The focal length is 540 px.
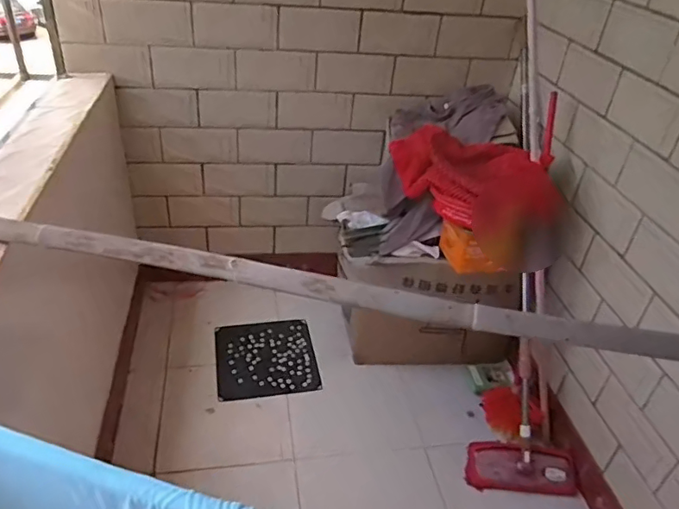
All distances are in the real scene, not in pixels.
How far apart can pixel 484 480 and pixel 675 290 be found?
0.699 m

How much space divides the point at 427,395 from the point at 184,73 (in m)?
1.283

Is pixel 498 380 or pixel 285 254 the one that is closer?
pixel 498 380

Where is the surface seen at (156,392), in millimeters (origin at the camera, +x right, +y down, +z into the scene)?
(-590, 443, 1720)

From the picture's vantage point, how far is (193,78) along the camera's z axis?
1.701 meters

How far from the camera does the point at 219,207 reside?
1.979 m

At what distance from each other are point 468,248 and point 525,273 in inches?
7.90

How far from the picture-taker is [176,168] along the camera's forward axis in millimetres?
1875

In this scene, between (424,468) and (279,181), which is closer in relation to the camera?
(424,468)

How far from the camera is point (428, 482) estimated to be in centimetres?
153.0

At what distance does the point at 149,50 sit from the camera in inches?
64.02

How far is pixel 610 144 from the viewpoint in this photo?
4.540 ft

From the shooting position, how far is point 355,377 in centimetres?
178.0

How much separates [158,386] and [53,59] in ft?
3.471

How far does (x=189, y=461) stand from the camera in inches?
60.16

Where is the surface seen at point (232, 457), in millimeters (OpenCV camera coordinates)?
(-309, 586, 1546)

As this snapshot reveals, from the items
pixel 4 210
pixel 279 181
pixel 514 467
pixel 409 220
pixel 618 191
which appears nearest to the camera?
pixel 4 210

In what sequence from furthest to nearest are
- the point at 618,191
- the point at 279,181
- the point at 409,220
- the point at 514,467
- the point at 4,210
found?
1. the point at 279,181
2. the point at 409,220
3. the point at 514,467
4. the point at 618,191
5. the point at 4,210

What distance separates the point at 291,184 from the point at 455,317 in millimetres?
1267

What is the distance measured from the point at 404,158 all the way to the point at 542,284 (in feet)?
1.800

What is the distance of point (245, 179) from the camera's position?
193.5cm

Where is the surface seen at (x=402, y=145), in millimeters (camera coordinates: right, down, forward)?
(187, -326, 1618)

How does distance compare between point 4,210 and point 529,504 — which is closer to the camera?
point 4,210
